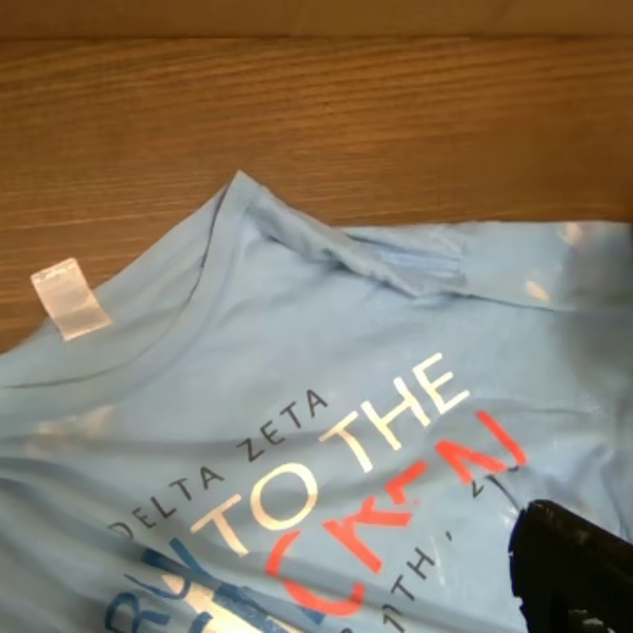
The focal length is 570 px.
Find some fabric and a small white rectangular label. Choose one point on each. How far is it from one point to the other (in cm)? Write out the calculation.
Fabric: pixel (257, 463), depth ≈ 31.9 cm
Small white rectangular label: pixel (65, 296), depth ≈ 32.1 cm
Difference in the image plane ≈ 14.2 cm
Depth difference = 32.1 - 31.9 = 0.2 cm
Total distance = √(difference in the image plane² + depth difference²) = √(14.2² + 0.2²) = 14.2 cm
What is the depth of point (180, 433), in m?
0.315
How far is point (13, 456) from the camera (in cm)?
29.5
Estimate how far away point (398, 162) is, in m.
0.377
